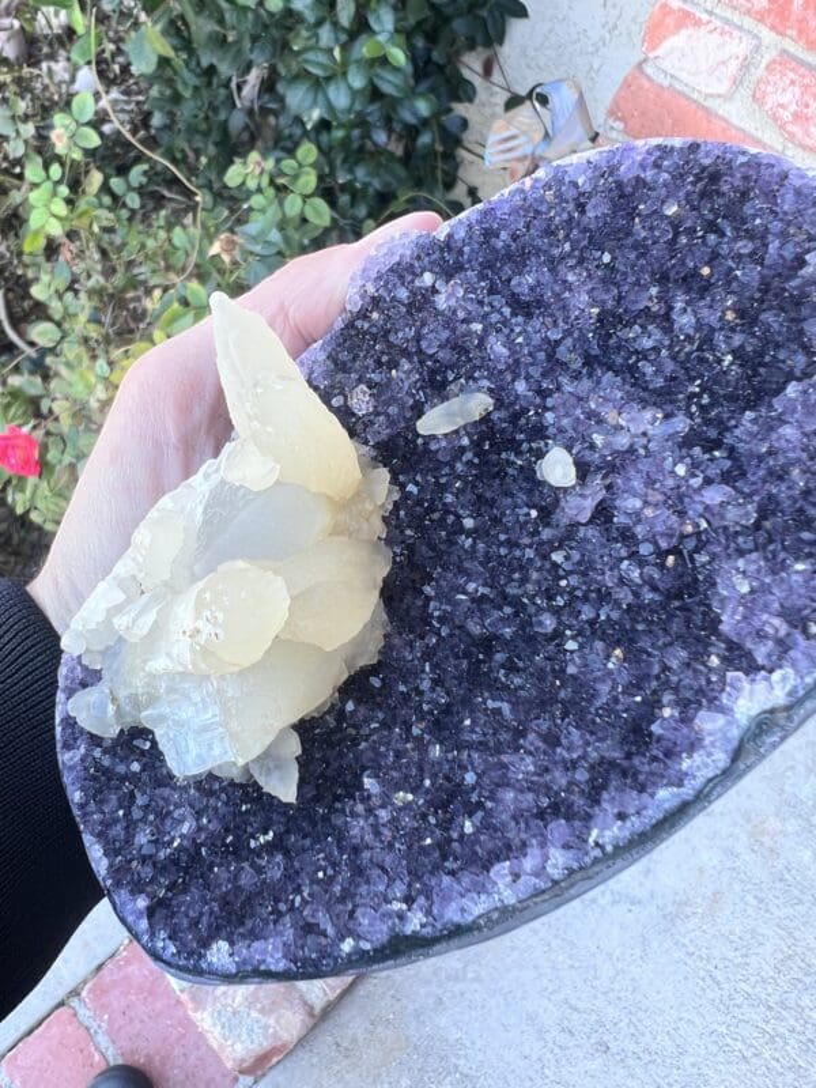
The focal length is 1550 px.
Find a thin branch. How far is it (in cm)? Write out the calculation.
Pixel: (148, 153)
Edge pixels: (91, 11), (197, 259)
Span in the image = sqrt((197 - 91)^2 + (259 - 11)^2) = 270 px
Physical span ≈ 20.0 cm
Depth = focal length * physical span / span in the image = 1550 * 20.0 / 270 = 114.8 cm
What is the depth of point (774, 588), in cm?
68.2
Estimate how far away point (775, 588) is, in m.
0.682
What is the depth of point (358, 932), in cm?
72.2
